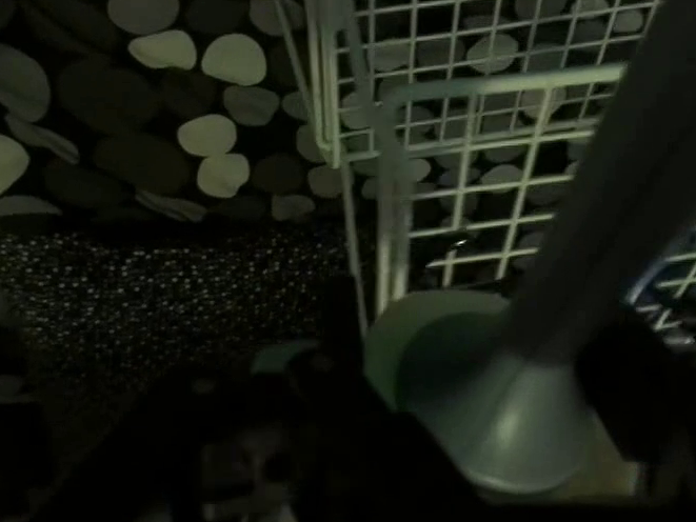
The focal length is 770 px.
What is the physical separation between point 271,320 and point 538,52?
374mm

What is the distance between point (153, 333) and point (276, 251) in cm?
15.1

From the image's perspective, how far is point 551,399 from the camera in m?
0.15

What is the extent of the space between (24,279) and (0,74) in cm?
20.8

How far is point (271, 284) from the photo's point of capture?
0.80m

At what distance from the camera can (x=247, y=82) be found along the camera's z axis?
0.69 m

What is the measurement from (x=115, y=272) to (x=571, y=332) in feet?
2.20

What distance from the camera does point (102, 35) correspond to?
2.024ft

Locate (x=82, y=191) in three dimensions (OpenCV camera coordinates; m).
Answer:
(-0.258, -0.068, 0.739)

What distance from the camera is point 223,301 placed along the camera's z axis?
0.79m

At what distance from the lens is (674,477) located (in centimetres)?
10.8

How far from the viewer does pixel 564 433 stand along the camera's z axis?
0.518ft

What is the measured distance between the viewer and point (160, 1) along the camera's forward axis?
605mm

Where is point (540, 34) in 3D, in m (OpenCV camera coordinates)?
(0.173, -0.204, 0.695)

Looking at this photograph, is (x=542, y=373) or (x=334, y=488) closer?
(x=334, y=488)

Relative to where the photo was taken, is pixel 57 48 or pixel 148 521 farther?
pixel 57 48

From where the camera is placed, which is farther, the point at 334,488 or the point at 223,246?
the point at 223,246
